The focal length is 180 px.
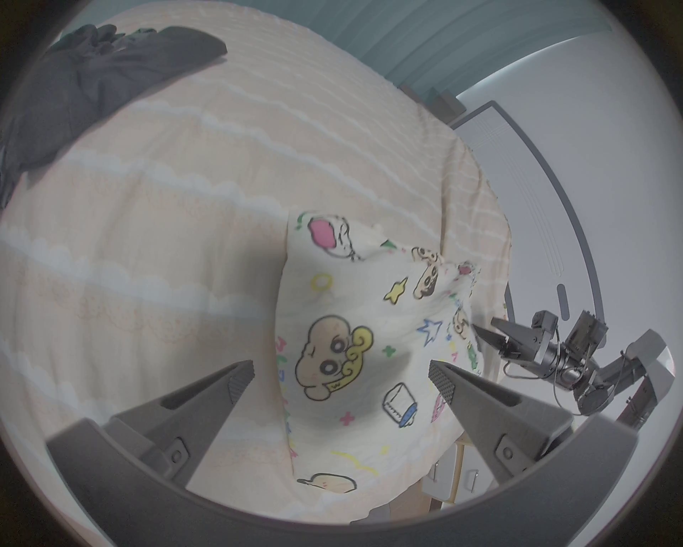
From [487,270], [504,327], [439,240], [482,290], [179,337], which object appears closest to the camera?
[179,337]

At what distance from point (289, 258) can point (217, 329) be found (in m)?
0.062

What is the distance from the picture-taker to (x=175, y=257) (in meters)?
0.088

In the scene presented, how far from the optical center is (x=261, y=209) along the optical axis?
128 mm

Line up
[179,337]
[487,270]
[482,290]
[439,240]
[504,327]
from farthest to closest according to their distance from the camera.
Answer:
[487,270]
[482,290]
[439,240]
[504,327]
[179,337]

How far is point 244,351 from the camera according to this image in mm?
98

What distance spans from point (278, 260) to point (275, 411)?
10.1 centimetres

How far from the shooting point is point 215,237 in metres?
0.105

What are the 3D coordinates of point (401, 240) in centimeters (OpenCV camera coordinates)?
(7.6, -4.1, 22.5)

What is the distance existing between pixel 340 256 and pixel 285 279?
0.037m

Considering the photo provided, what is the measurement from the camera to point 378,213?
21.3 centimetres

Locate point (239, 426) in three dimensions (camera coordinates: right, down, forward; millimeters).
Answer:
(-61, 91, 81)

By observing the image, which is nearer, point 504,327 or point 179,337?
point 179,337

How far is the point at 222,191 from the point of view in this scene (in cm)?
11.3

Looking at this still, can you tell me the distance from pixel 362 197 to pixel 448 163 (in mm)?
521

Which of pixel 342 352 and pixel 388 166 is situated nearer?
pixel 342 352

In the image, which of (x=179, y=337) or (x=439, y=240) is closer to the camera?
(x=179, y=337)

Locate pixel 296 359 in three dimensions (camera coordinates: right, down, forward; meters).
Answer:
(-0.023, 0.045, 0.089)

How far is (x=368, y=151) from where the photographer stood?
248 mm

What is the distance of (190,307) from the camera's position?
87 millimetres

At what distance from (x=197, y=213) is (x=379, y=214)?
184mm

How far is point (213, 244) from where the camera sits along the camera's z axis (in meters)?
0.103

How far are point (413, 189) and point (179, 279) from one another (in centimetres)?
34.8
